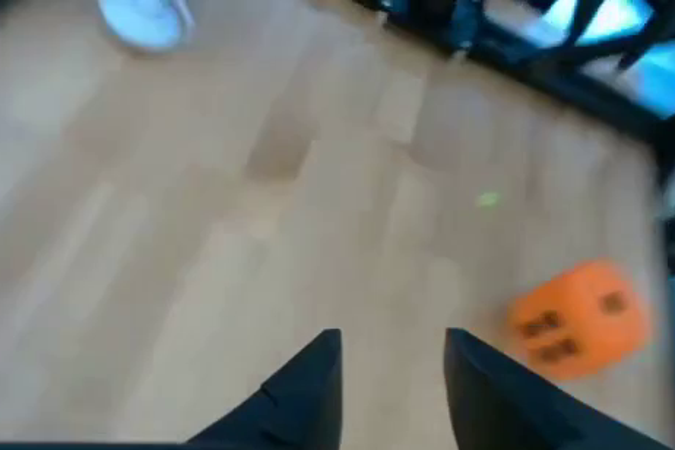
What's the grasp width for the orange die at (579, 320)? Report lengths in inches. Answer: Roughly 4.2 in.
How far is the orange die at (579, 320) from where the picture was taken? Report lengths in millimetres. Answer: Estimated at 383 mm.
